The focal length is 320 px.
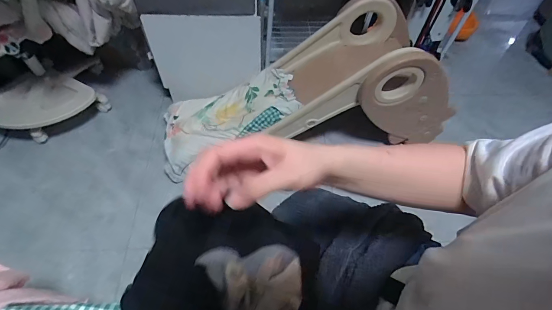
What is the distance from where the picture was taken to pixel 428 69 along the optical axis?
1.066m

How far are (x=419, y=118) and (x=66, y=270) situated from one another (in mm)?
1401

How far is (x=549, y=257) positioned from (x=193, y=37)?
1.332m

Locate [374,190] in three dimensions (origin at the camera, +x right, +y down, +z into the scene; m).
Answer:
(0.115, 0.042, 0.378)

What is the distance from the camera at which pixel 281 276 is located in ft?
1.206

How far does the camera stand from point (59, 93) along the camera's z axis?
139.6cm

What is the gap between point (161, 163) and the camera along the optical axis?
139.5 cm

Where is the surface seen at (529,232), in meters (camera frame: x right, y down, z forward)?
(0.200, 0.061, 0.253)

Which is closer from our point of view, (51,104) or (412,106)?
(412,106)

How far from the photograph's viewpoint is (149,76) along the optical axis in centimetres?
160.2

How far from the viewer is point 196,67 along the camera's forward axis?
4.692 feet

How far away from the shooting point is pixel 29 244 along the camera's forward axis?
1062 millimetres

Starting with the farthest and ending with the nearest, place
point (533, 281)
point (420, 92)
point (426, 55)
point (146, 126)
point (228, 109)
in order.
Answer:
point (146, 126) → point (228, 109) → point (420, 92) → point (426, 55) → point (533, 281)

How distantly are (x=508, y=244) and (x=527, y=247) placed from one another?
0.018 m

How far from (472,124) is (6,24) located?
78.93 inches

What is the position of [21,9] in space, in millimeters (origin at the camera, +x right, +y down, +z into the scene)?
(-811, -462, 1021)

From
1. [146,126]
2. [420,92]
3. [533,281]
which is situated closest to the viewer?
[533,281]

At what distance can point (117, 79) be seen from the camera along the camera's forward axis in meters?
1.574

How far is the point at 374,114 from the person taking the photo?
1.249 metres

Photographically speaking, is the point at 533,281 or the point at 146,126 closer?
the point at 533,281

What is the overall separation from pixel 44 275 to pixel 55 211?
0.740 feet

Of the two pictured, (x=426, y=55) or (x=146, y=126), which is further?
(x=146, y=126)

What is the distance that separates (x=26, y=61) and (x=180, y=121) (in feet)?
2.356
